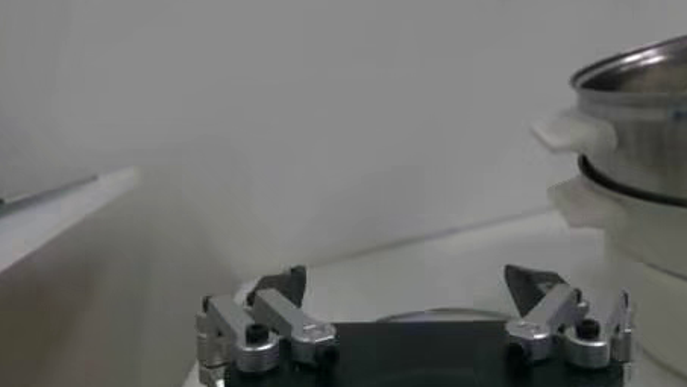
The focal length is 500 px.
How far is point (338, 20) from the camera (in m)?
0.664
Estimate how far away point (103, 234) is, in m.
0.748
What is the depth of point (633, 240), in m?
0.352
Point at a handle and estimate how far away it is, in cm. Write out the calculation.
Location: (580, 132)
Endpoints: (533, 132), (614, 132)
Size in the image = 614 - 533 = 81 px
True size ≈ 6.1 cm
Depth = focal length · true size / size in the image = 500 · 6.1 / 81 = 37.7 cm
